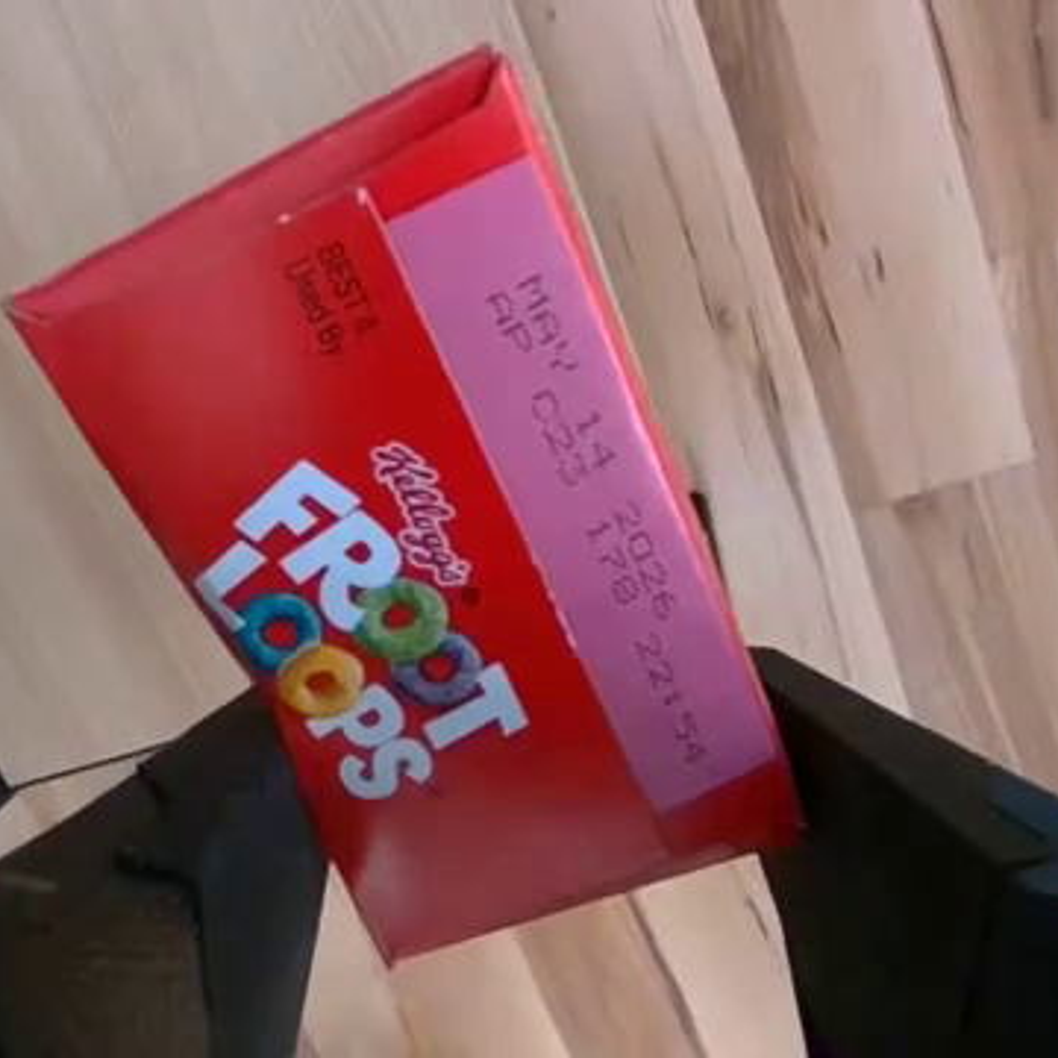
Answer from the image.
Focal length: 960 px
(1) Planning a pinch grasp on the red cereal box @ (336, 362): how wide is it?
[A] 138 mm [B] 59 mm [C] 90 mm [D] 39 mm
Solution: D
(2) Check the length of the red cereal box @ (336, 362).
[A] 68 mm [B] 158 mm [C] 103 mm [D] 240 mm
Solution: A
